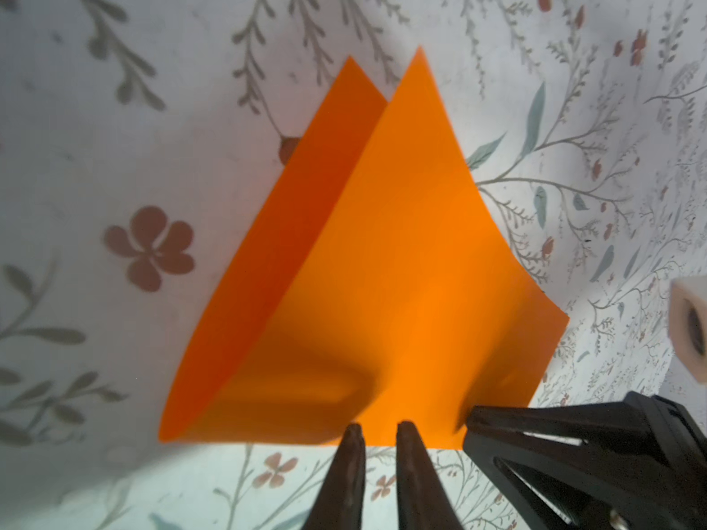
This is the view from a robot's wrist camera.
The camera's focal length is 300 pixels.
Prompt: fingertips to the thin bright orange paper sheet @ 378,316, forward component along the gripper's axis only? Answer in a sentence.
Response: In the pointing direction, the distance still to close between the jaws and the thin bright orange paper sheet @ 378,316 is 0.025 m.

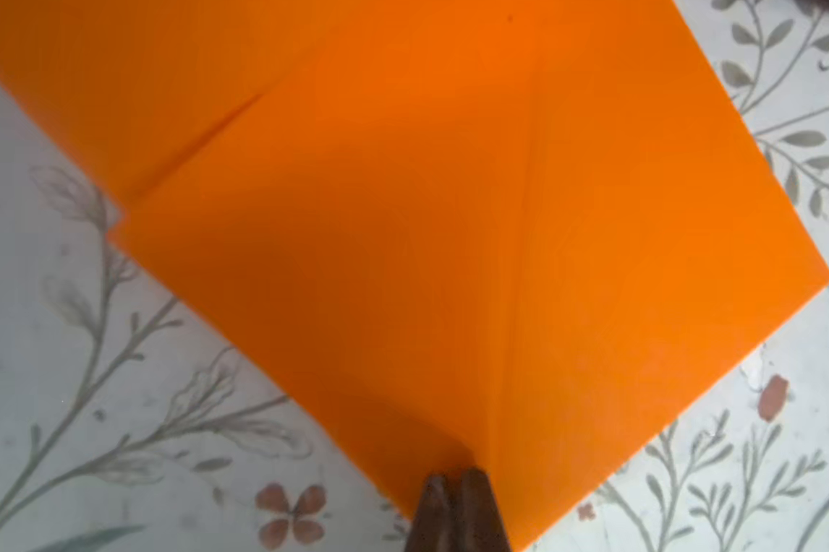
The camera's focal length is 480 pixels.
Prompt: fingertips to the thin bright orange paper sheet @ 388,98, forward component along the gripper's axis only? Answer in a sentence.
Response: In the pointing direction, the distance still to close between the jaws and the thin bright orange paper sheet @ 388,98 is 0.024 m.

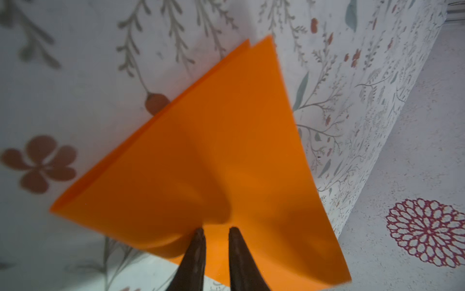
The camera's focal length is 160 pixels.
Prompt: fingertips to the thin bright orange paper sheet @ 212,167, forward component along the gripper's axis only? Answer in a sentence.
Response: In the pointing direction, the distance still to close between the jaws and the thin bright orange paper sheet @ 212,167 is 0.007 m.

